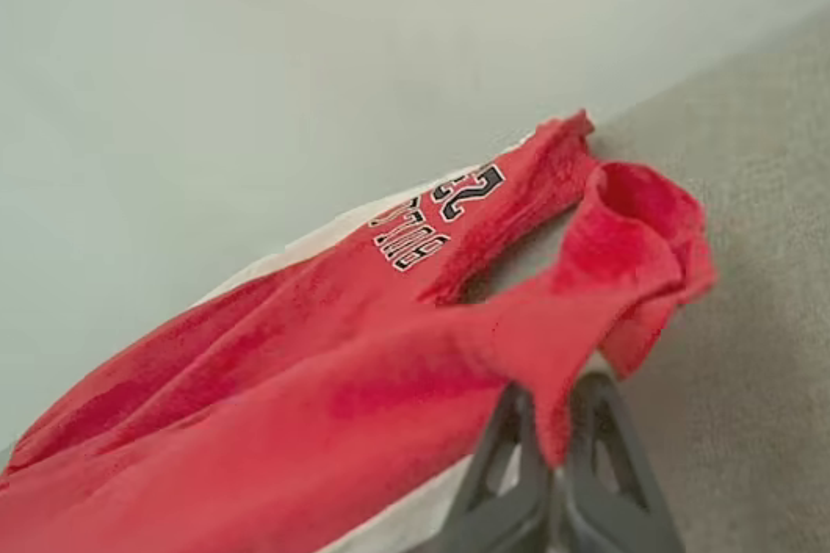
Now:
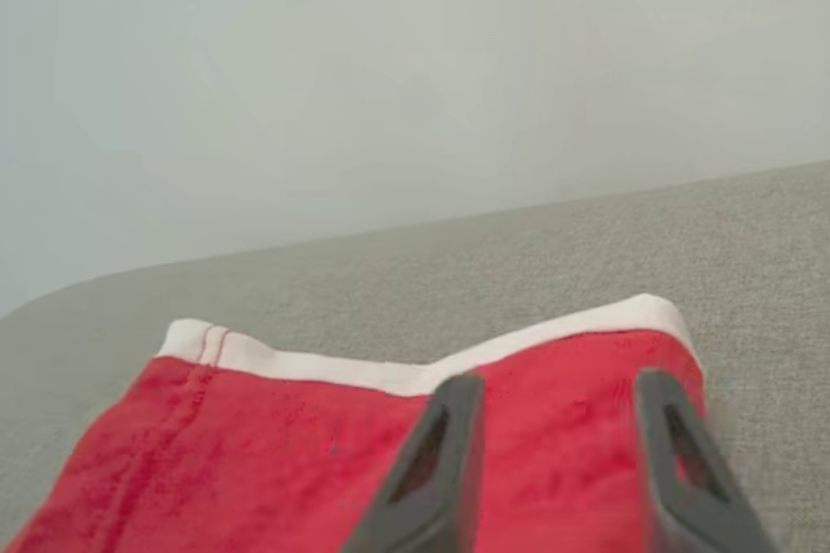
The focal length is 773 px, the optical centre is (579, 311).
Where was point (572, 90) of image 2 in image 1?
[353, 147]
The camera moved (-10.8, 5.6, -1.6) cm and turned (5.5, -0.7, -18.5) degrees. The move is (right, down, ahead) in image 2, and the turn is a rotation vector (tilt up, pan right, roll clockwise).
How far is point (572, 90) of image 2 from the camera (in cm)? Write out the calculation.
Match in image 1: (353, 147)
Lens distortion: small
With the camera's turn undone = (353, 147) rotated by (-5.5, 0.7, 18.5) degrees = (418, 162)
Disparity in x = 418 - 572 = -154 px
Pixels from centre = 418 - 579 = -161 px
Depth = (focal length · move right - pixels from centre · move ahead) / disparity = (773 · (-10.8) - (-161) · (-1.6)) / (-154) = (-8348.4 - 257.6) / (-154) = -8606 / (-154) = 55.9 cm
